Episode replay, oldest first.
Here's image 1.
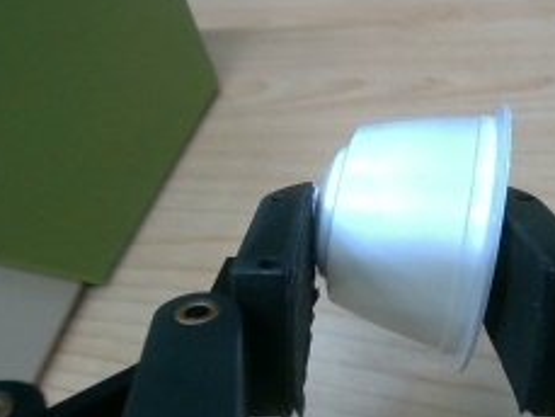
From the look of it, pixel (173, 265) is 200 mm from the camera.
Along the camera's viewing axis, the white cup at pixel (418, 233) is 84 mm out.
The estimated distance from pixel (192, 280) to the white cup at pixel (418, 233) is 122 mm.
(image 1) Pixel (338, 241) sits 93 mm from the camera.
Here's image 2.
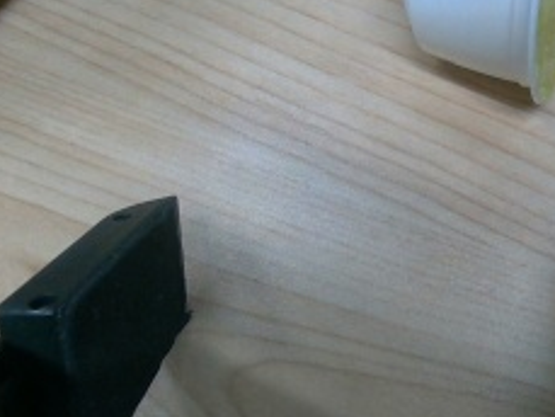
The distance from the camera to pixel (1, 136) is 128 mm.
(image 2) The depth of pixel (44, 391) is 64 mm.
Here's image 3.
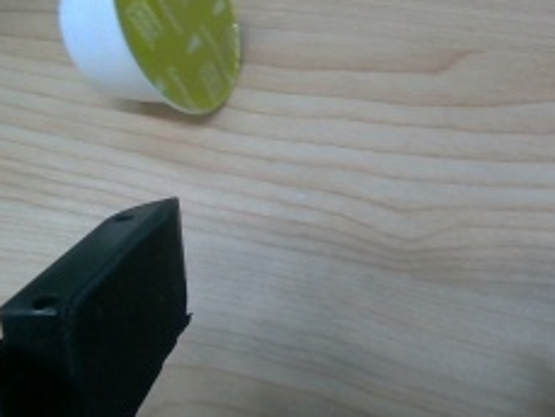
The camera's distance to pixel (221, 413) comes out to 113 mm.
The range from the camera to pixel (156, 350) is 83 mm.
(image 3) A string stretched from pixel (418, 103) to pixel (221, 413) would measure 101 mm.
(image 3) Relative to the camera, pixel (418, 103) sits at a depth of 155 mm.
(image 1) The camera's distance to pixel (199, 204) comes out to 218 mm.
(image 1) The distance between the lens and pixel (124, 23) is 204 mm.
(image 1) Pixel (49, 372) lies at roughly 182 mm from the camera.
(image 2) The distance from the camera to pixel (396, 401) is 91 mm.
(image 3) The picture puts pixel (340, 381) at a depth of 112 mm.
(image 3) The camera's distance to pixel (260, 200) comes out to 143 mm.
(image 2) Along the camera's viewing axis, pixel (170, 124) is 125 mm out.
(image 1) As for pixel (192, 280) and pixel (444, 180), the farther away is pixel (192, 280).
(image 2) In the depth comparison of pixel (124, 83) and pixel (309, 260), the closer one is pixel (309, 260).
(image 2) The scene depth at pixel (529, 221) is 103 mm.
